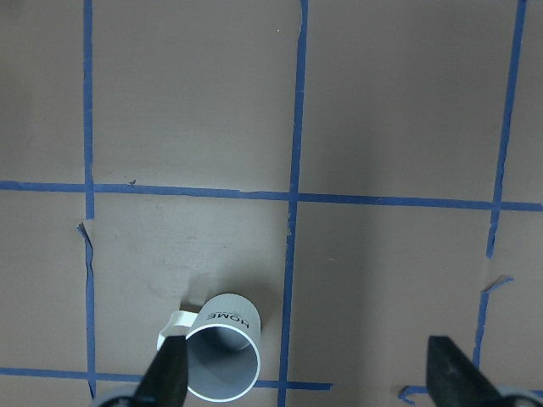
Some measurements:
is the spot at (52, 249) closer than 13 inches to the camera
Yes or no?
No

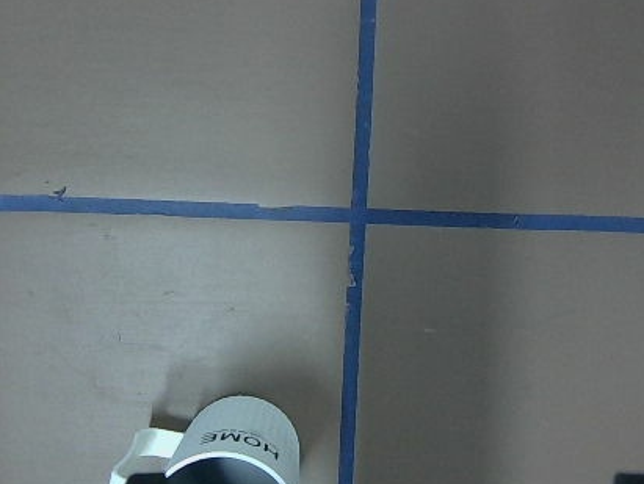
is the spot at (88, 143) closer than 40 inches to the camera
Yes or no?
Yes

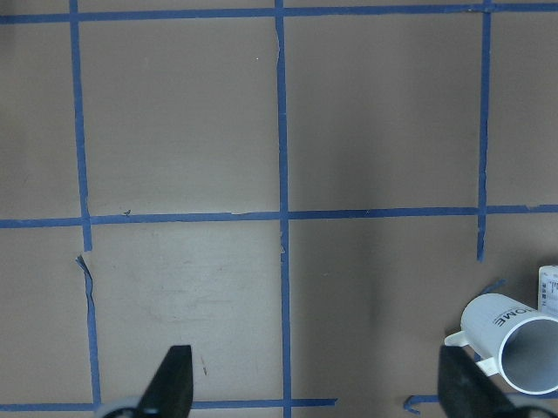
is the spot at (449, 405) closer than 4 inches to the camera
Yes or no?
No

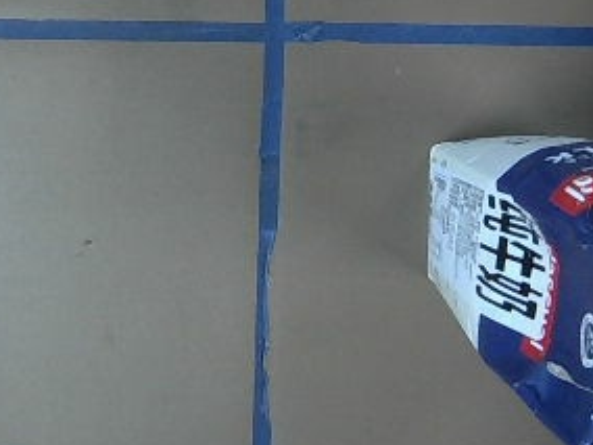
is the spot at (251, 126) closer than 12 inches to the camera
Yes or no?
No

